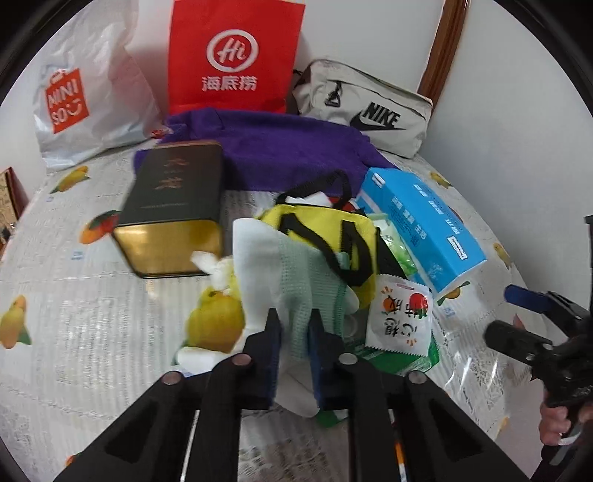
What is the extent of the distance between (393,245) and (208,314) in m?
0.17

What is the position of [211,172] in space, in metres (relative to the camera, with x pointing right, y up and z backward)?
(-0.063, 0.066, -0.161)

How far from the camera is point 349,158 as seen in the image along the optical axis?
0.36 meters

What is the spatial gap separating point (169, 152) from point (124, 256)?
4.09 inches

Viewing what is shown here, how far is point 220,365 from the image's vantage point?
0.233 ft

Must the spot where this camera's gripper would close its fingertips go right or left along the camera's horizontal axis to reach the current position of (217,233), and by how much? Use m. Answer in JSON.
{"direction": "left", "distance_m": 0.049}

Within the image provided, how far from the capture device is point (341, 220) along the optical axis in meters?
0.16

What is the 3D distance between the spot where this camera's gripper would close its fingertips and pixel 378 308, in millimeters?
74

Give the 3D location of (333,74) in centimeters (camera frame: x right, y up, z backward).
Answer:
(8.5, 37.6, -34.9)

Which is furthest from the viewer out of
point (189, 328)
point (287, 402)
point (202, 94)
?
point (202, 94)

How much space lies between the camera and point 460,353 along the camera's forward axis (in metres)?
0.17

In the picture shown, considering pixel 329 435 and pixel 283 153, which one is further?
pixel 283 153

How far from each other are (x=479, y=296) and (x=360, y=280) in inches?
8.79

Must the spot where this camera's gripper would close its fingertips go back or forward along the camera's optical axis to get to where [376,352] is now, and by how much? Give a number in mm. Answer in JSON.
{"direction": "forward", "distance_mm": 22}

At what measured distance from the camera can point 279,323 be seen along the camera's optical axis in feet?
0.35

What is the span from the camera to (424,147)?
0.61 meters

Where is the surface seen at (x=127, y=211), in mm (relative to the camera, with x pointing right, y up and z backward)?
(-111, 31, -122)

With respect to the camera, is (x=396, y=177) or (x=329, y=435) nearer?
(x=329, y=435)

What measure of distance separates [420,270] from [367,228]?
0.288 feet

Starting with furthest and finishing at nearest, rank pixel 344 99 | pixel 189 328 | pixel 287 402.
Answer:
pixel 344 99 > pixel 189 328 > pixel 287 402

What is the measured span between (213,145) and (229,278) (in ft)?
0.43

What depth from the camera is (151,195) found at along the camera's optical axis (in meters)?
0.13

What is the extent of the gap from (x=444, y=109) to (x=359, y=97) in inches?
15.76

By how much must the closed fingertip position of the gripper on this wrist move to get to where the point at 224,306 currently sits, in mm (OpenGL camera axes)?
(-50, -1, -32)

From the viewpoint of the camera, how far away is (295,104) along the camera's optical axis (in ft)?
1.42

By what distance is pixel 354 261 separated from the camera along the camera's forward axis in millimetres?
141

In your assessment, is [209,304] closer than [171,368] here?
No
